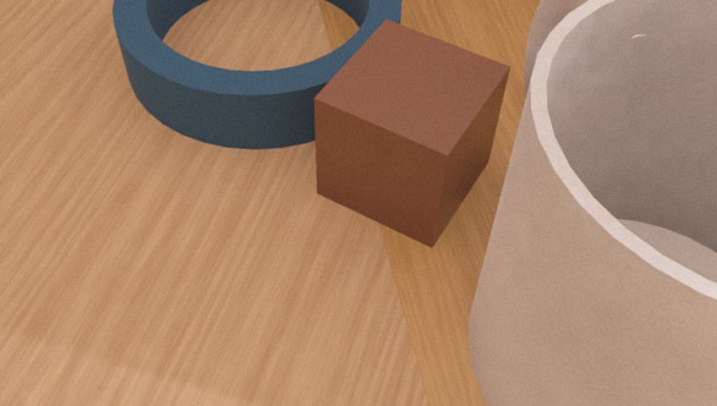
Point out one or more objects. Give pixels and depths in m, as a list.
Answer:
- cube (407, 129): 0.205 m

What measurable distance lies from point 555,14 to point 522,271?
8.2cm

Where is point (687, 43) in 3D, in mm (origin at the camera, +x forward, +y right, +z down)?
(182, 77, -37)

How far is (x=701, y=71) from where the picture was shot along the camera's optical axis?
7.42 inches

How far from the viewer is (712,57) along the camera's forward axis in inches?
7.28

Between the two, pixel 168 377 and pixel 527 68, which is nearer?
pixel 168 377

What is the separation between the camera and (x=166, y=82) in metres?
0.241

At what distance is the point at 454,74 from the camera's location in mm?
219

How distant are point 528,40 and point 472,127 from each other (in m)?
0.033

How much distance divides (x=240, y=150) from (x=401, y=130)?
70 millimetres

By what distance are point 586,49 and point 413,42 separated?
0.066 m

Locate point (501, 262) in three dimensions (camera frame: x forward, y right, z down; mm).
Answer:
(169, 31, 13)

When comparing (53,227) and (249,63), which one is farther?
(249,63)

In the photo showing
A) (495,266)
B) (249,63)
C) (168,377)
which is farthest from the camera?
(249,63)

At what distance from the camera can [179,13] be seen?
29.4cm

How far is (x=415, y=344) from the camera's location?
0.210 meters

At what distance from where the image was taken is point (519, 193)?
0.153m

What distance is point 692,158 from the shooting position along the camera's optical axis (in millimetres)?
210
